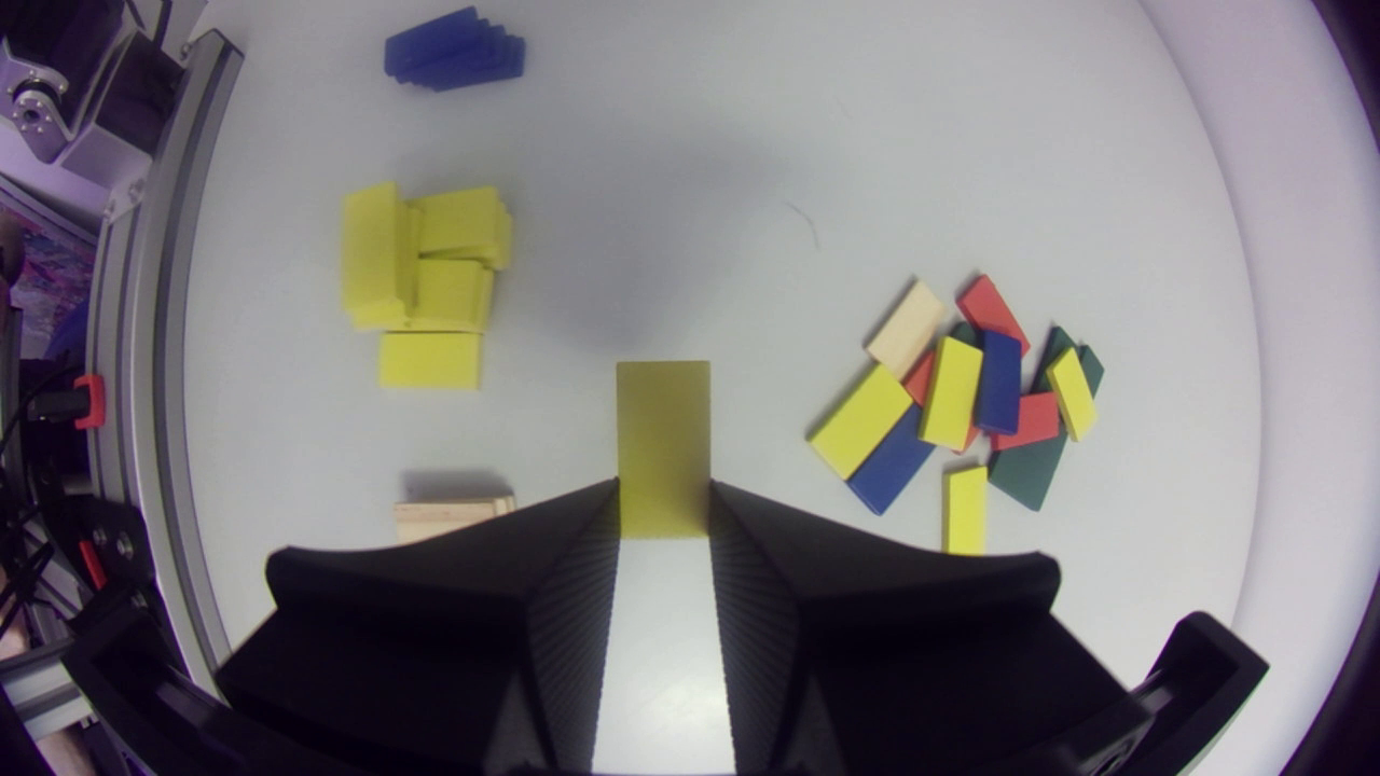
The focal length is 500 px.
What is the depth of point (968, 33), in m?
0.205
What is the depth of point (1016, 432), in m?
0.165
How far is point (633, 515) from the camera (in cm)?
12.5
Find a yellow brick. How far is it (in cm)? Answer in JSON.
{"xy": [663, 386], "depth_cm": 12.4}
